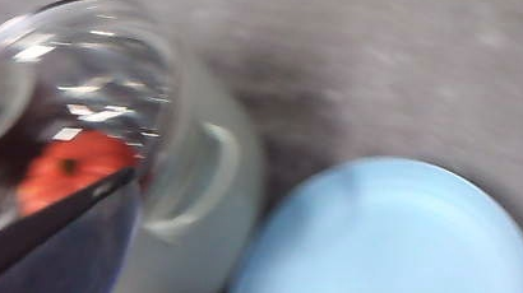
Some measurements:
> If a printer prints this photo starting from its bottom edge, which of the steamer near (198, 214) or the lid near (77, 74) gets printed first?
The steamer.
> If a robot asked for the item further right, in the camera's view, chose wrongly, which did it take, the lid near (77, 74) or the steamer near (198, 214)?
The lid.
> If someone named the wrong side of the steamer near (198, 214) for the lid near (77, 74) from the camera's view, which side would a correction say: left or right?
Left.
> To slide the pumpkin near (74, 170) to the horizontal centre of the photo, which way should it move, right or left?
Right.
> Would shoving the pumpkin near (74, 170) rightward bring it closer to the middle of the picture?
Yes.
